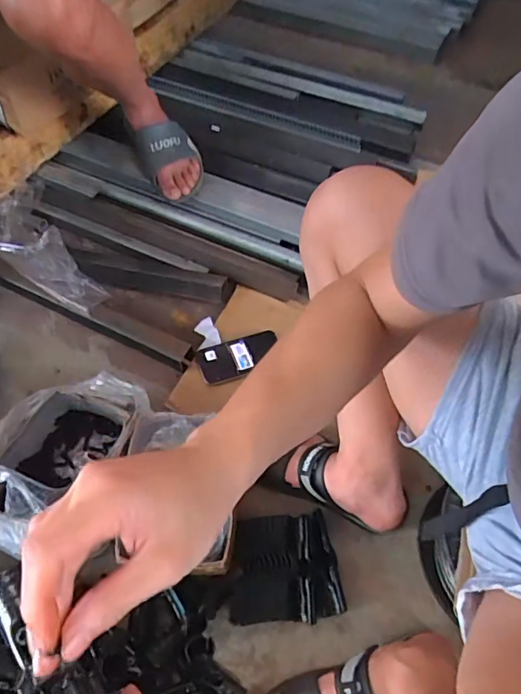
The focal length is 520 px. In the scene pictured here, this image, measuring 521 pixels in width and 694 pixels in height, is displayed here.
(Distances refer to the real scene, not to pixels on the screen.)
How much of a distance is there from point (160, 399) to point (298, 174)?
56.1cm

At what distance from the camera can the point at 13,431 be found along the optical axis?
756mm

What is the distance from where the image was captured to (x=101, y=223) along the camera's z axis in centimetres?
103.9

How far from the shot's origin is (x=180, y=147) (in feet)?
3.160

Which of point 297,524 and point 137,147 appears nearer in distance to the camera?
point 297,524

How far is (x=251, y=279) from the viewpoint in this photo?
955mm

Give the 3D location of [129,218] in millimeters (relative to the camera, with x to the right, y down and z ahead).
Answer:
(-265, -258, 1032)

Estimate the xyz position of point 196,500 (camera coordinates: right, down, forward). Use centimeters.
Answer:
(-3.6, 8.6, 28.7)

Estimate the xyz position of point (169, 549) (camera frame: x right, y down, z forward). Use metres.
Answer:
(-0.049, 0.108, 0.272)

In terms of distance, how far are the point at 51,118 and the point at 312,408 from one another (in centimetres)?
90.1

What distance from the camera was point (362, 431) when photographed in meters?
0.649

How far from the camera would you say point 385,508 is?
683mm

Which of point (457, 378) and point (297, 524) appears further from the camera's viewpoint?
point (297, 524)

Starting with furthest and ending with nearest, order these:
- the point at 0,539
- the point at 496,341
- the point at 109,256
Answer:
1. the point at 109,256
2. the point at 0,539
3. the point at 496,341

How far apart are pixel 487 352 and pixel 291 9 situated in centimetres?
151.2

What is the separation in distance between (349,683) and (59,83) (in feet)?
3.427

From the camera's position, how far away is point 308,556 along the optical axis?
698 millimetres

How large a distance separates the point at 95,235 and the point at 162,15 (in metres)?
0.499

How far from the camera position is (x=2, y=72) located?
0.858 m

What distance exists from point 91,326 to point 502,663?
755 mm

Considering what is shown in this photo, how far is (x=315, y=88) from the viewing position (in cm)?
120.5

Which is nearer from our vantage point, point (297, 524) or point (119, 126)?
point (297, 524)

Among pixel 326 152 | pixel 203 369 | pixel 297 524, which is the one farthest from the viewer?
pixel 326 152
